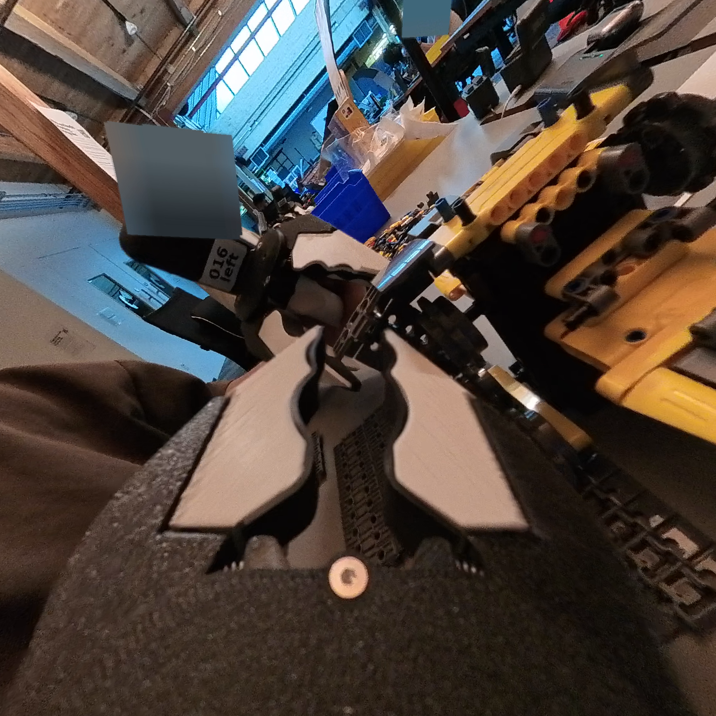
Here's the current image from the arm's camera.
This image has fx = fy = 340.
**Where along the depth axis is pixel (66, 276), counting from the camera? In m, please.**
about 3.88 m

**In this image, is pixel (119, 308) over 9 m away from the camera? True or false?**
false

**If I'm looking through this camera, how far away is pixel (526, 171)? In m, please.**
about 0.11 m

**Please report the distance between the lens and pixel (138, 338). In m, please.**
about 4.11 m

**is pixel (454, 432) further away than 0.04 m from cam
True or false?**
true

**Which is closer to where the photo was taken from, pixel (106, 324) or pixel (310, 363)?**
pixel (310, 363)

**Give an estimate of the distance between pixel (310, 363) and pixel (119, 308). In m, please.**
about 5.14 m

